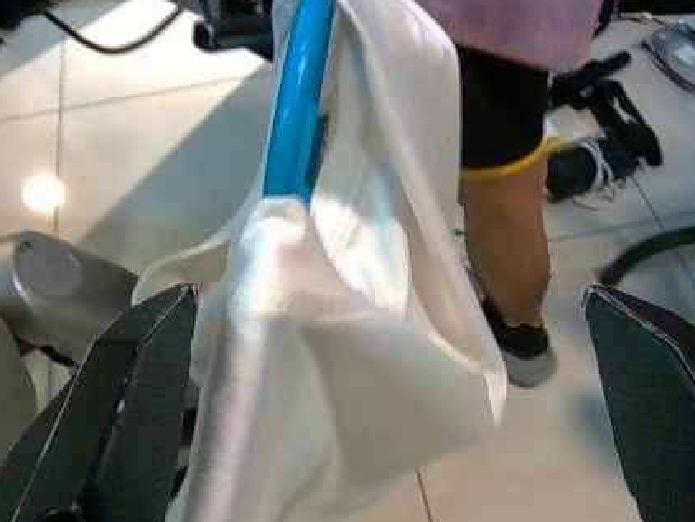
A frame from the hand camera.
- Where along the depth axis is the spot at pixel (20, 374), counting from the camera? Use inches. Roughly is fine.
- 17 inches.
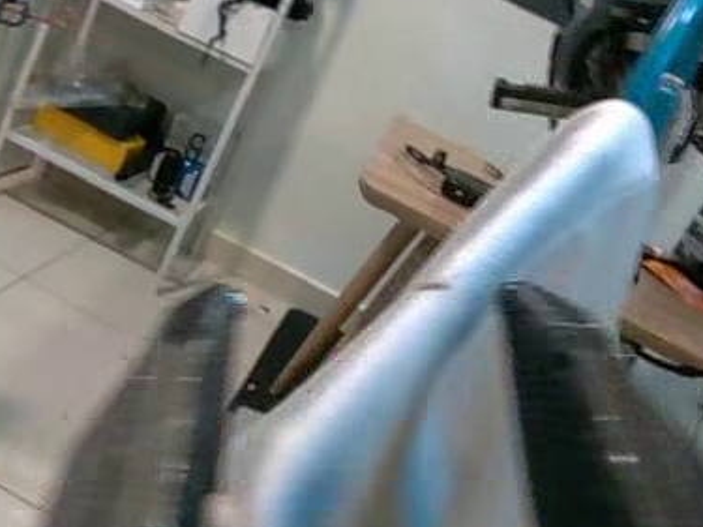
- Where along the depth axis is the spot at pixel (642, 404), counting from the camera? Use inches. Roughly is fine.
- 3 inches.
